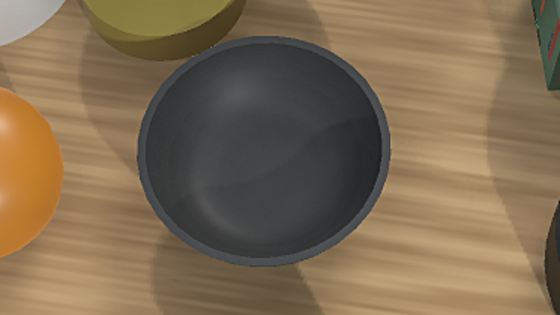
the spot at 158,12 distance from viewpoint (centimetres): 51.8
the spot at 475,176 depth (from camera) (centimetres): 50.6
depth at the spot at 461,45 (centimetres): 52.9
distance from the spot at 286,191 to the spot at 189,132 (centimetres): 4.1
